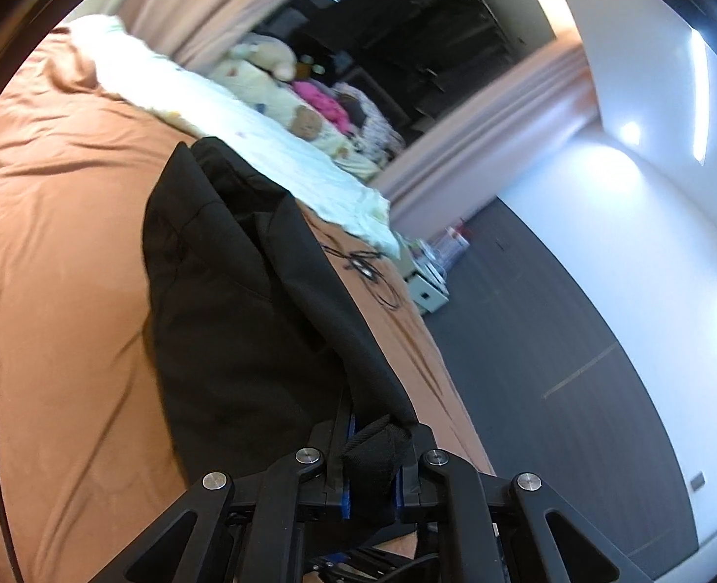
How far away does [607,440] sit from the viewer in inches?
37.85

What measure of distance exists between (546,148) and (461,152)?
733 millimetres

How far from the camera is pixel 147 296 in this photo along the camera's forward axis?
0.32 meters

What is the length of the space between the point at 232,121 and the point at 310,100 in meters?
0.74

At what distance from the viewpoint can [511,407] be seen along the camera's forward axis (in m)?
1.40

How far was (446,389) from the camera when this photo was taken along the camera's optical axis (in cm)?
83.5

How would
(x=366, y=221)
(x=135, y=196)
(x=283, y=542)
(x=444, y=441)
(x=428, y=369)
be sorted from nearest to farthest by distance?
(x=283, y=542) → (x=135, y=196) → (x=444, y=441) → (x=428, y=369) → (x=366, y=221)

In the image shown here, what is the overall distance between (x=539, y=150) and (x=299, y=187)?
66.33 inches

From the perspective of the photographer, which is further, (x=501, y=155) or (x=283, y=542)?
(x=501, y=155)

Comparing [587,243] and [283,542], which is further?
[587,243]

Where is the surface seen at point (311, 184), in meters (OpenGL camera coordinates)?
(-0.164, 0.375, -0.994)

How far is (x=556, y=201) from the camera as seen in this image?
1613mm

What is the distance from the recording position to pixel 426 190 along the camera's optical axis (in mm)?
1680

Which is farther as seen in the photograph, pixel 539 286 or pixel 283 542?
pixel 539 286

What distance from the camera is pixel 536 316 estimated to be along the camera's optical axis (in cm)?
148.9

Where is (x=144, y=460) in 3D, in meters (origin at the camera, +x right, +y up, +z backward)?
(-0.203, -0.151, -0.194)

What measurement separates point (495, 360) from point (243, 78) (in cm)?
199.4

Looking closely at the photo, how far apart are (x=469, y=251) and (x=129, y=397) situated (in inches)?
79.52

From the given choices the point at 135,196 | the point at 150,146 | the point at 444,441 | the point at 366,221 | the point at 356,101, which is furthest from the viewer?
the point at 356,101

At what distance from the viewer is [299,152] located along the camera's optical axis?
43.63 inches

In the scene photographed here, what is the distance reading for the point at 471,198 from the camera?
179.2cm

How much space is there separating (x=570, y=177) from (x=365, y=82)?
1596 mm

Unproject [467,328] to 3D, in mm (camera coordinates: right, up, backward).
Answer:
(673, -220, -1771)
